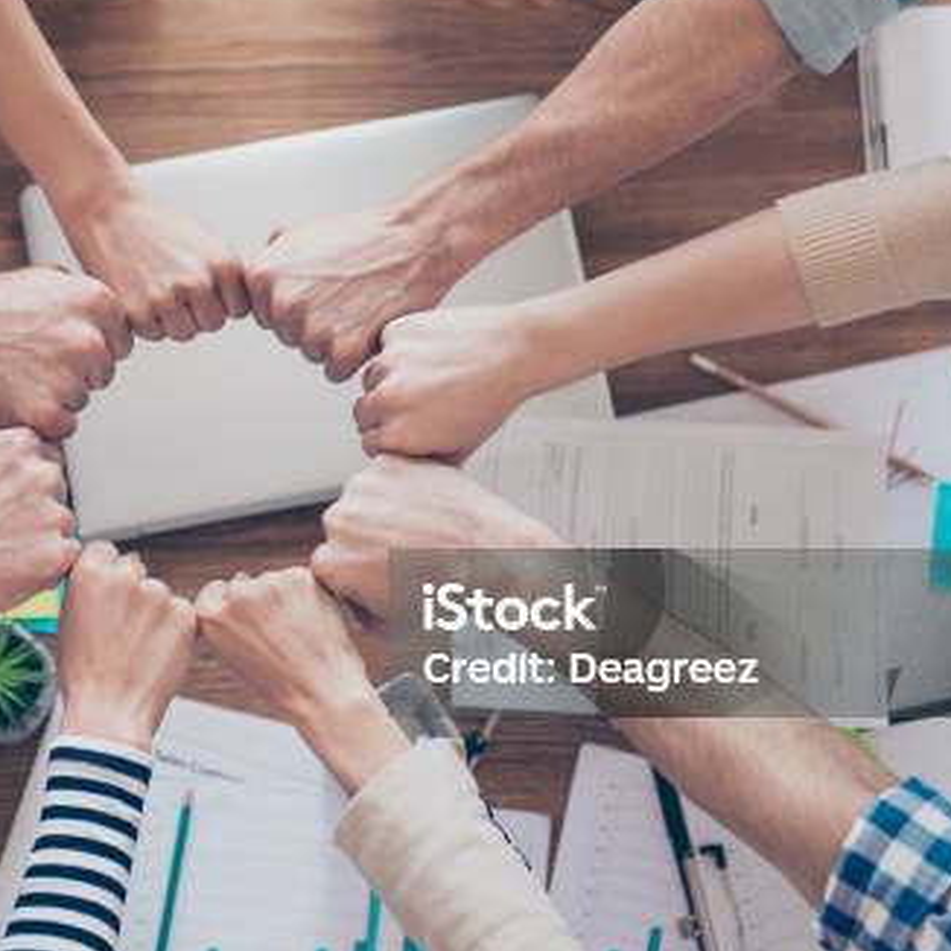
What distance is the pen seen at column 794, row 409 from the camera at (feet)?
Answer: The depth is 4.8 ft.
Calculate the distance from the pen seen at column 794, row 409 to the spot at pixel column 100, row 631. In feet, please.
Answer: Straight line: 1.5 ft.
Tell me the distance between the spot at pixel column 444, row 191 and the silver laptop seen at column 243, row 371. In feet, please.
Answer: They're about 0.6 ft apart.
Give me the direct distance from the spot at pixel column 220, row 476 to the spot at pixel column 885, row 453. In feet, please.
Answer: approx 1.4 ft
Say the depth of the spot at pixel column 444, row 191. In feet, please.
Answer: Its depth is about 4.8 ft.
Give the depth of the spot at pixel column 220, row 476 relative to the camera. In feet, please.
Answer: It's 4.8 ft away.
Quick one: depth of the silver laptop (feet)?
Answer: 4.8 ft.
